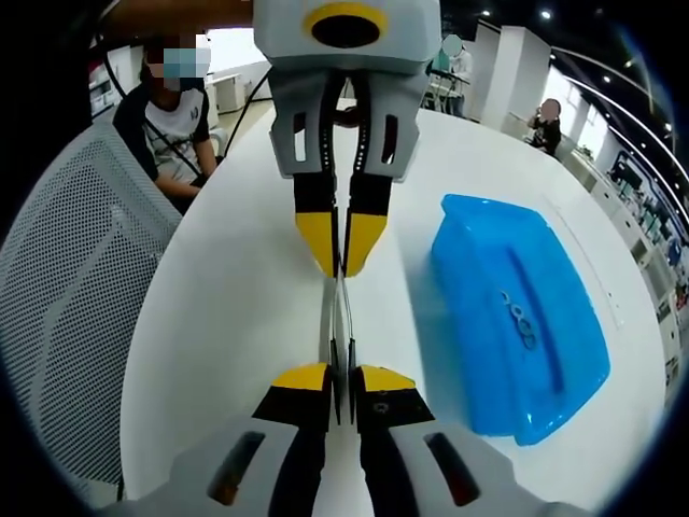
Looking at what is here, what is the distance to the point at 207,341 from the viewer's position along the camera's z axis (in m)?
0.12

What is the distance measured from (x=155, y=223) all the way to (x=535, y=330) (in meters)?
0.37

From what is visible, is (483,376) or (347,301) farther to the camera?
(347,301)

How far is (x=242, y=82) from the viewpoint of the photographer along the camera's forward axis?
108.12 inches

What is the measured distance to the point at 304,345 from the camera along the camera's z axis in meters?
0.13

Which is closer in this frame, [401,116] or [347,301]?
[401,116]

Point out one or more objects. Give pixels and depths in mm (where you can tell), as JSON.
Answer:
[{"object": "person", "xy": [178, 97]}, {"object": "container", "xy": [560, 367]}, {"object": "tweezers", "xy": [336, 312], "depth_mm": 146}]

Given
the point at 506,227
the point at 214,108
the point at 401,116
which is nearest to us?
the point at 401,116

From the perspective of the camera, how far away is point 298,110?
0.321 feet

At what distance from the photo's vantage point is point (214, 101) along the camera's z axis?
2.29 meters

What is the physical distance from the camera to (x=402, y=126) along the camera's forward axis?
0.10 m

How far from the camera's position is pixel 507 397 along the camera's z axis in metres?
0.07

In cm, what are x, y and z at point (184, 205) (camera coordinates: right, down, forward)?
(-51.2, -18.4, 56.7)

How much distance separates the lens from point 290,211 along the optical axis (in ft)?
0.67

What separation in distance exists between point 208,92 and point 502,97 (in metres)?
4.50

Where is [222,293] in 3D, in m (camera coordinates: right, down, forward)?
(-0.091, 0.022, 0.147)

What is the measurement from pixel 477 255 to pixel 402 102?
93 millimetres

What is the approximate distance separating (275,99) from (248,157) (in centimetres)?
22.0
